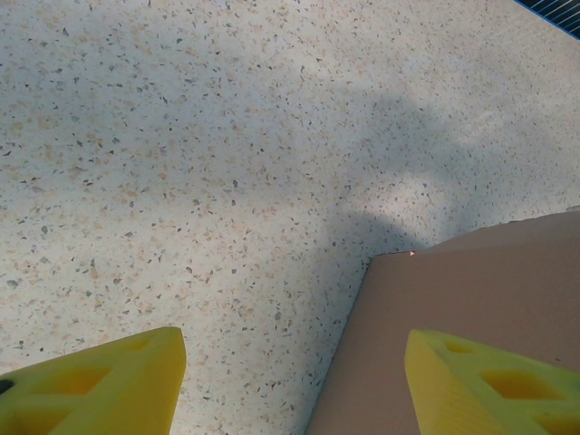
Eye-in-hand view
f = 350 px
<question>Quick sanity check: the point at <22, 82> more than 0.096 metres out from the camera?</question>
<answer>Yes.</answer>
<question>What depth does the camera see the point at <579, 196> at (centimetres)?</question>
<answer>44.2</answer>
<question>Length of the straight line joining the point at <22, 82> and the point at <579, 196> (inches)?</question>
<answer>22.3</answer>
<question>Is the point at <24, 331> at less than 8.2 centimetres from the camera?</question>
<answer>No.</answer>
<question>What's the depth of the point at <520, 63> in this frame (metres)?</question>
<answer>0.418</answer>
